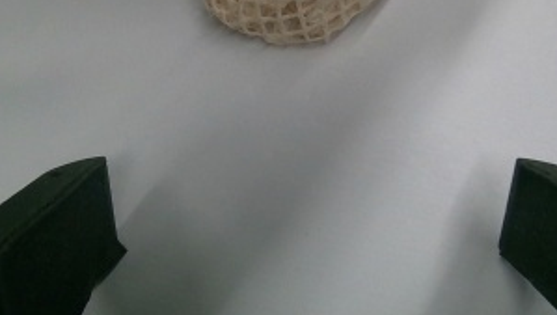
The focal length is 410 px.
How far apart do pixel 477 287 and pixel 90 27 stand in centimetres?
13.0

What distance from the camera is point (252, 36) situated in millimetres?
123

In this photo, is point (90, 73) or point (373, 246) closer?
point (373, 246)

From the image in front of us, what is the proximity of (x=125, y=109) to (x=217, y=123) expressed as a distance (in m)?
0.026

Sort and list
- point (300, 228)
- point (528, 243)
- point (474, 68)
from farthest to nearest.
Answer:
point (474, 68) > point (300, 228) > point (528, 243)

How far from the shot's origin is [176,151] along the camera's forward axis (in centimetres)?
10.7

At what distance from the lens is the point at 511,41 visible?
0.124 m

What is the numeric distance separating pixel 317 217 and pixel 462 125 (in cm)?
4.8

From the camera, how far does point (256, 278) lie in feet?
0.308

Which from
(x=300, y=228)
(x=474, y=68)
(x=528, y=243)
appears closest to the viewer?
(x=528, y=243)

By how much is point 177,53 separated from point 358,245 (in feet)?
0.249

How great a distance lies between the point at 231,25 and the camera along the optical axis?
117mm

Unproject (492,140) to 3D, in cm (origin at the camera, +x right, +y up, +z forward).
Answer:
(5.8, 0.5, 10.9)

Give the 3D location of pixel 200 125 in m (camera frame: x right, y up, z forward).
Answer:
(-0.021, 0.009, 0.111)

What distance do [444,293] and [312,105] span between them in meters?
0.058

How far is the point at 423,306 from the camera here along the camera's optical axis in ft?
0.300

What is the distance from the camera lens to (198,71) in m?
0.118

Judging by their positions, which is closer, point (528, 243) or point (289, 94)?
point (528, 243)

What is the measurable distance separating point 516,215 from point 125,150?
0.093 metres

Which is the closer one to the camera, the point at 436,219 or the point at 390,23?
the point at 436,219

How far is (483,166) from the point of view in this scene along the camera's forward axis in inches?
4.18

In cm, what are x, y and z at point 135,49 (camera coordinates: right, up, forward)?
(-4.4, 3.3, 12.2)

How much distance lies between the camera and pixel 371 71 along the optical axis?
0.389 ft
